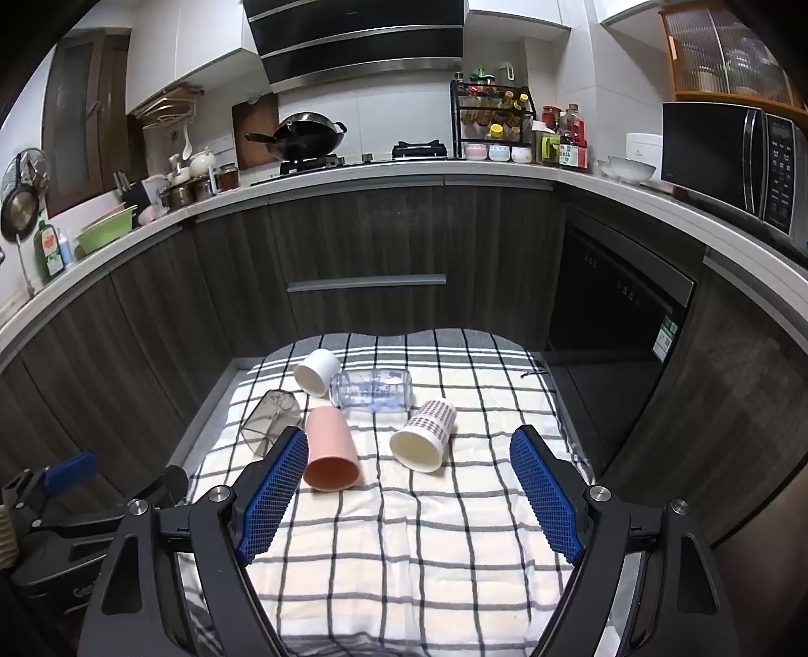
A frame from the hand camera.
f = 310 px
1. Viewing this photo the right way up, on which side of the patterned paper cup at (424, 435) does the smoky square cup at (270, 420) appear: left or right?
left
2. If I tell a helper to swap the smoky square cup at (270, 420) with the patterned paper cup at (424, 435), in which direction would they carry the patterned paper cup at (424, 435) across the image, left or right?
left
